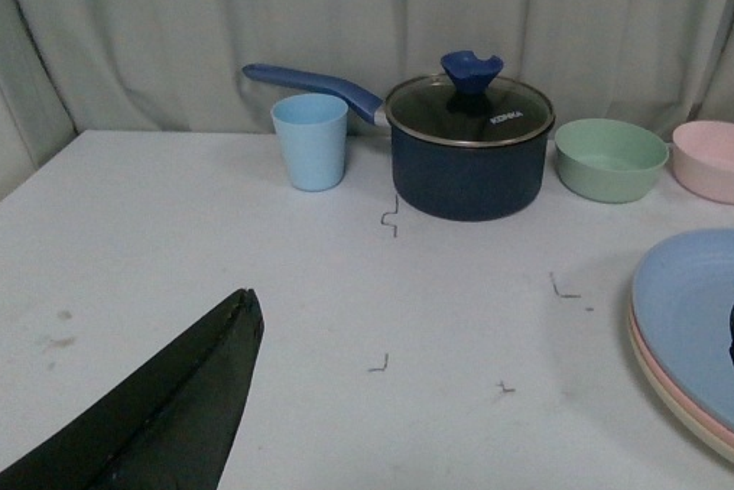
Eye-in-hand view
Prompt: How far sideways must you move the gripper to be aligned with the blue plate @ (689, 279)? Answer in a sentence.
Response: Lining my fingers up with the blue plate takes a sideways move of 0.203 metres right.

Prompt: How far should I advance the hand so its fingertips are level with the blue plate? Answer in a sentence.
Response: The approach-axis offset between the TCP and the blue plate is 0.286 metres.

